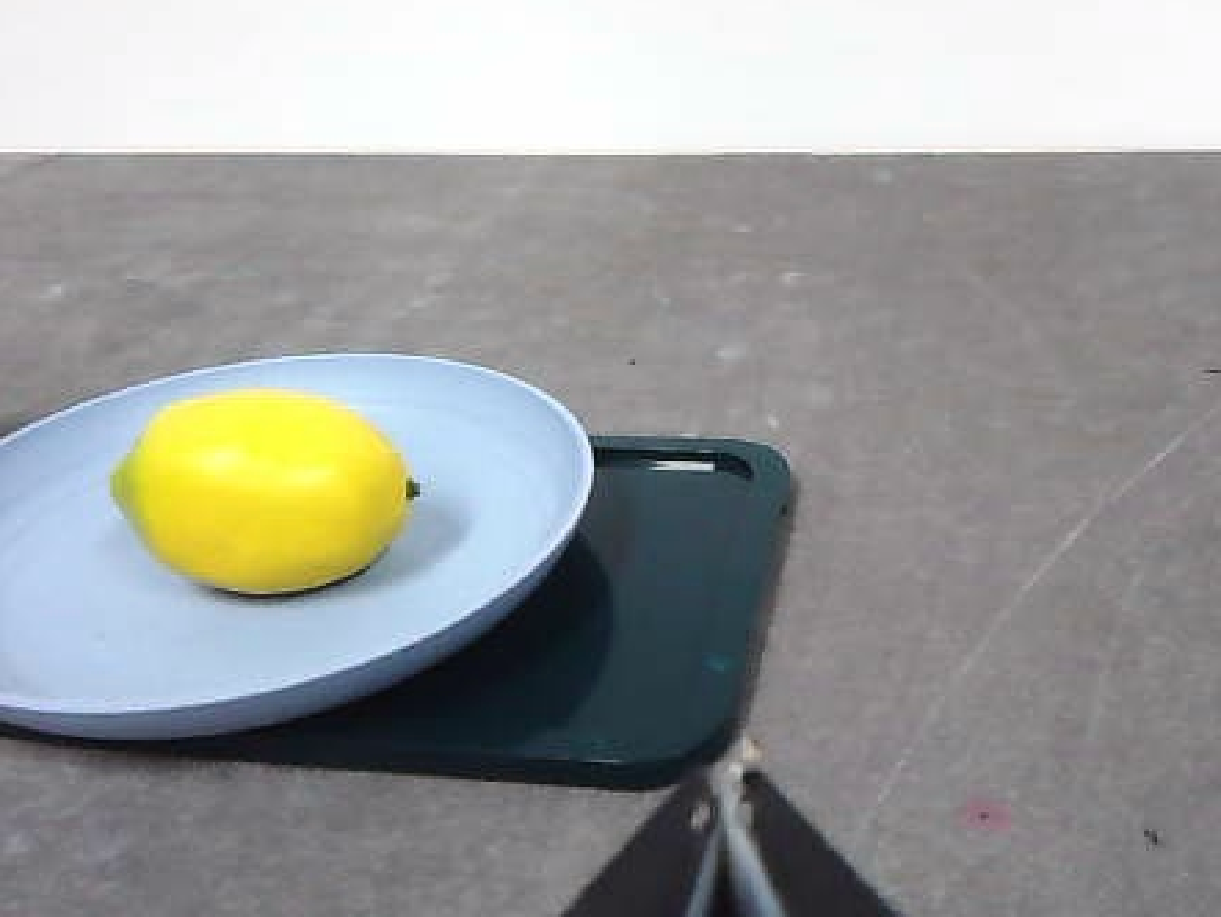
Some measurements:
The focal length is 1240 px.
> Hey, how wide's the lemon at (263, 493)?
Looks like 2.2 inches.
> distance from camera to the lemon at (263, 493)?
Approximately 13.0 inches.
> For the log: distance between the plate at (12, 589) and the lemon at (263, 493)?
Roughly 3.5 inches.
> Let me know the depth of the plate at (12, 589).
14.1 inches or so.
